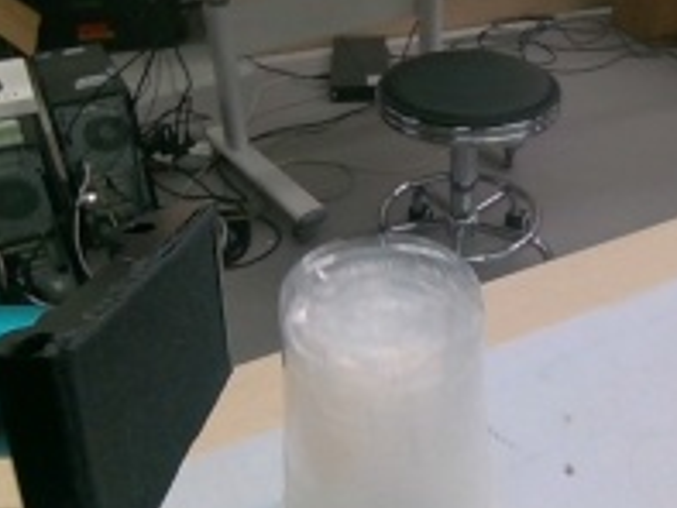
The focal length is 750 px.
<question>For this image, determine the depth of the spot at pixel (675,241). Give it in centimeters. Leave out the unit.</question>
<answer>53</answer>
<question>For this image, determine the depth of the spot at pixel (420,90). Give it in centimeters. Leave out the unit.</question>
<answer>124</answer>
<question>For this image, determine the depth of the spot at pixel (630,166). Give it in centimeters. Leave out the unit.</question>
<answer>184</answer>
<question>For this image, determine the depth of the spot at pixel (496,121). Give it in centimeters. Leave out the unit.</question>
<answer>116</answer>
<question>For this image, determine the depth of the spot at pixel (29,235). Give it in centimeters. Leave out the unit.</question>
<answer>141</answer>
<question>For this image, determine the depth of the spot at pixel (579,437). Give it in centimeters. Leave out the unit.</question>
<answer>37</answer>
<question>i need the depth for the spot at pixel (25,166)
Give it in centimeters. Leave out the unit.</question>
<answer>134</answer>
